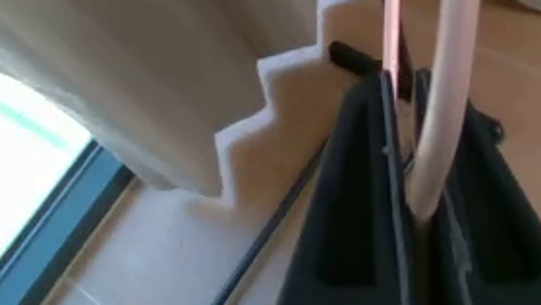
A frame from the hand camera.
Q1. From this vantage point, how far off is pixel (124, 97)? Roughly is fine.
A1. The camera is 39 in from pixel (124, 97).

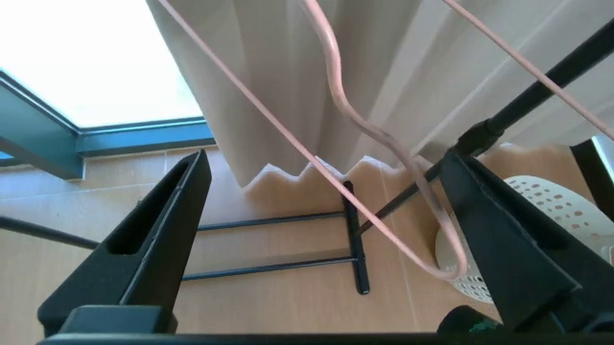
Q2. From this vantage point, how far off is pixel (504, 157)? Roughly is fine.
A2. The camera is 50 in from pixel (504, 157).

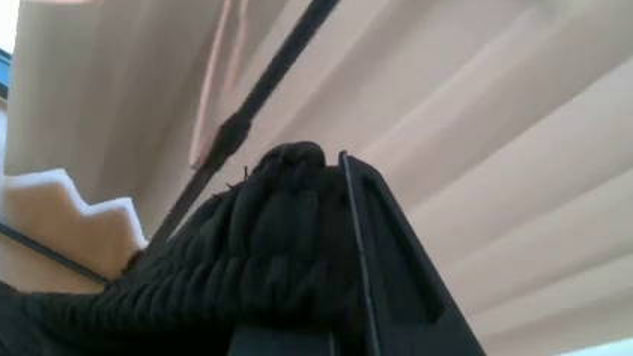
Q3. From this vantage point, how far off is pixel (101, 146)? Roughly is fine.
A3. The camera is 42 in from pixel (101, 146).

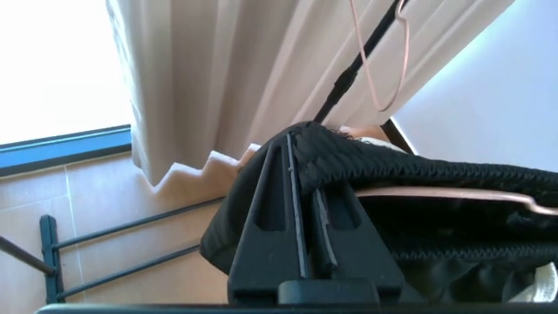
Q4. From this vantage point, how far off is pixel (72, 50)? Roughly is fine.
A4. The camera is 34 in from pixel (72, 50).

